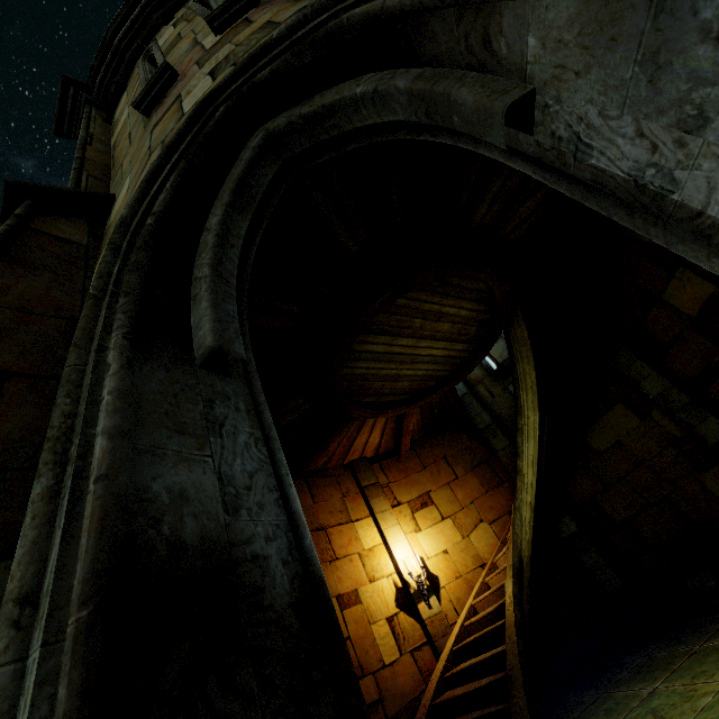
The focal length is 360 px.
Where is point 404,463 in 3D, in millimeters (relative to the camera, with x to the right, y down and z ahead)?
(1231, 2812, 9727)

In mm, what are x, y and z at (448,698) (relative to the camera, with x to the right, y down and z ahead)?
(1418, 5377, 5707)

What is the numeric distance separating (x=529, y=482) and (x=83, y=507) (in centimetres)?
702

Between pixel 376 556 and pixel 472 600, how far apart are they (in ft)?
6.82

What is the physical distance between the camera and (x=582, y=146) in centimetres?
112

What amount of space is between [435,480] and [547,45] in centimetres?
940

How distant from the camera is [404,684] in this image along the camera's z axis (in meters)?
6.35

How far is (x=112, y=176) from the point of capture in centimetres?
404

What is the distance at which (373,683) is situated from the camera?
240 inches

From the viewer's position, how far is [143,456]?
95 centimetres

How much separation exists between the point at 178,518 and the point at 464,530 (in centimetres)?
901

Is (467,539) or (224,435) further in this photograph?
(467,539)

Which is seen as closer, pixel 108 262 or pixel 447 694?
pixel 108 262

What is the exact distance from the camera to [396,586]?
756 centimetres

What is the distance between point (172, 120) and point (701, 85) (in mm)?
3005

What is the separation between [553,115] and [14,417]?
2564 mm

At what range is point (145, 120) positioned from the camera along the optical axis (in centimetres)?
355

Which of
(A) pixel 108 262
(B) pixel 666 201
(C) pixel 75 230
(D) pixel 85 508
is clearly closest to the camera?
(D) pixel 85 508

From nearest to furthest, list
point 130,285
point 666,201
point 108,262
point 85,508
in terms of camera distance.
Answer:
point 85,508, point 666,201, point 130,285, point 108,262

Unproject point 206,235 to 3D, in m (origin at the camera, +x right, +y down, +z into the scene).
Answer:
(-0.75, -0.60, 1.75)

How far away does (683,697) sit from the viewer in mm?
4156

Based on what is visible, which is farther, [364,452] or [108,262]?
[364,452]

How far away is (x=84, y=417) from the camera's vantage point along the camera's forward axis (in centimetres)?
101
